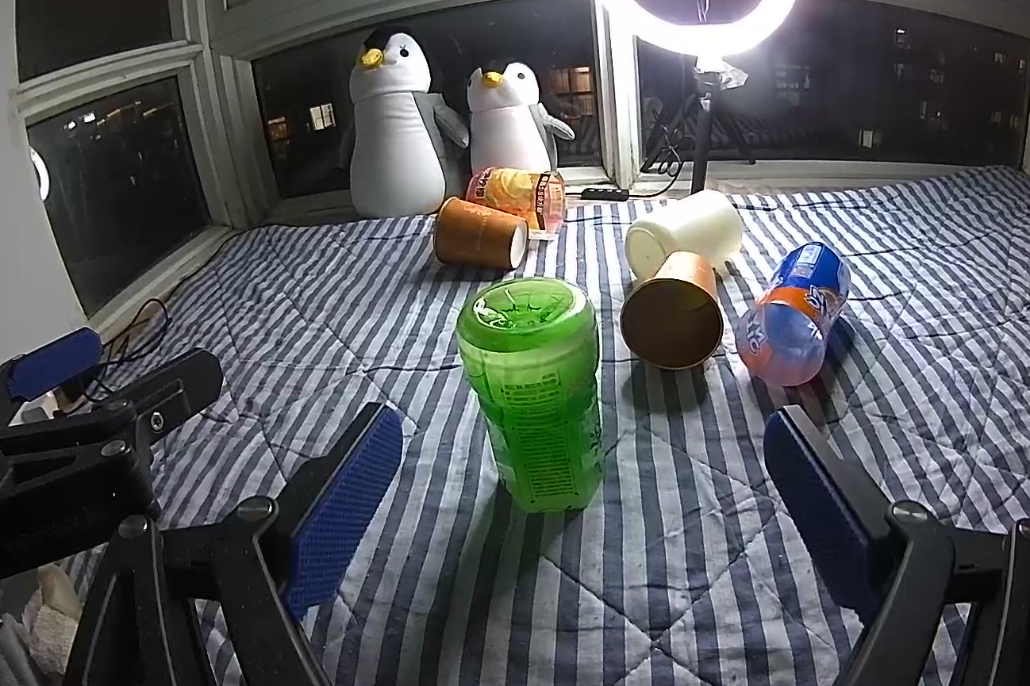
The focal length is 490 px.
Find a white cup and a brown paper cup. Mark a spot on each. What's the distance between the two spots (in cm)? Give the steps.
White cup: at (686, 231), depth: about 41.7 cm
Brown paper cup: at (674, 315), depth: about 34.3 cm
Difference across the image: about 7.0 cm
Depth difference = 41.7 - 34.3 = 7.4 cm
Total distance = sqrt(difference across the image^2 + depth difference^2) = sqrt(7.0^2 + 7.4^2) = 10.2 cm
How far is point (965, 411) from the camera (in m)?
0.25
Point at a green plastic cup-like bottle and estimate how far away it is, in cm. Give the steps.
Location: (533, 394)
Opposite edges: (477, 398), (598, 392)
Apparent size = sqrt((598 - 477)^2 + (398 - 392)^2) = 121 px
True size: about 5.2 cm
Distance = focal length * true size / apparent size = 490 * 5.2 / 121 = 21.1 cm
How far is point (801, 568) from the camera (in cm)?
19.2
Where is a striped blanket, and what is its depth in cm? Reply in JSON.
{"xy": [936, 398], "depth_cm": 27.1}
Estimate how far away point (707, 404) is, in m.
0.31
